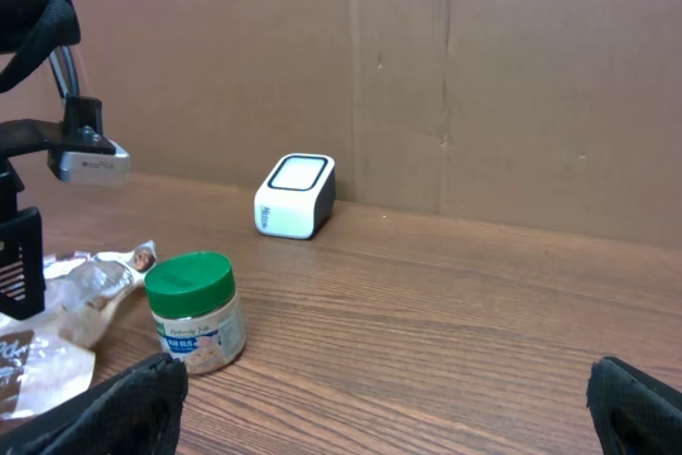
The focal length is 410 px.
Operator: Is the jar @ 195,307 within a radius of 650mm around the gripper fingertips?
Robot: yes
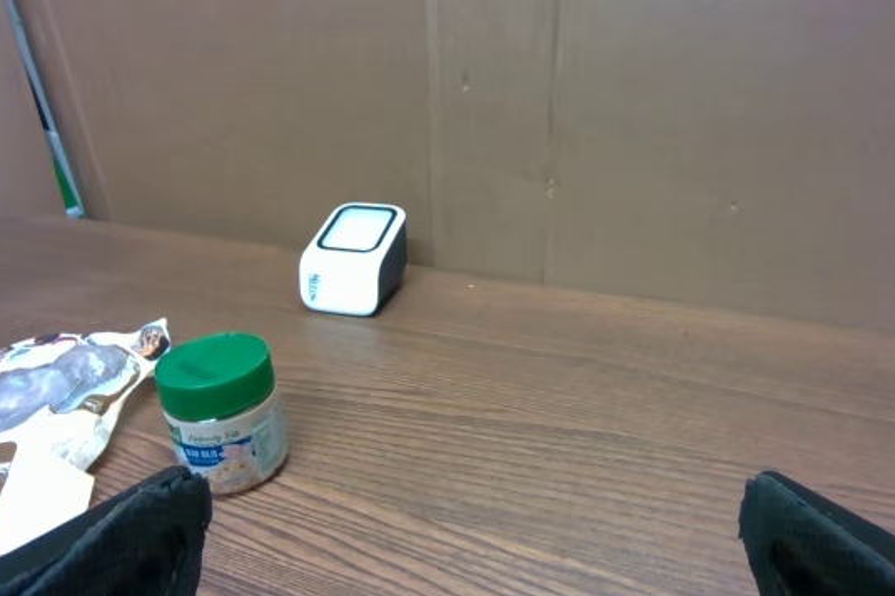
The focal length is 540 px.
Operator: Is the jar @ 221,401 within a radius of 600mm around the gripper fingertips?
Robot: yes
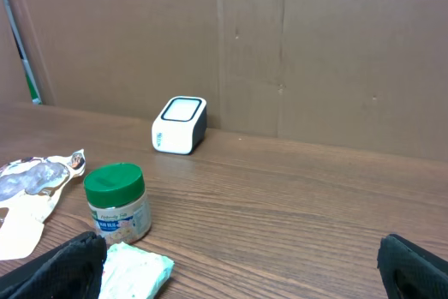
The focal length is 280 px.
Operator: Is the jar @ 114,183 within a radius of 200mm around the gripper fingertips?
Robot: no
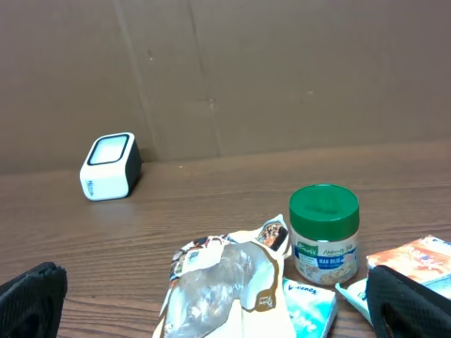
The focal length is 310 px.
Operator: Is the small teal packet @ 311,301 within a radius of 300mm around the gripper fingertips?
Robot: yes
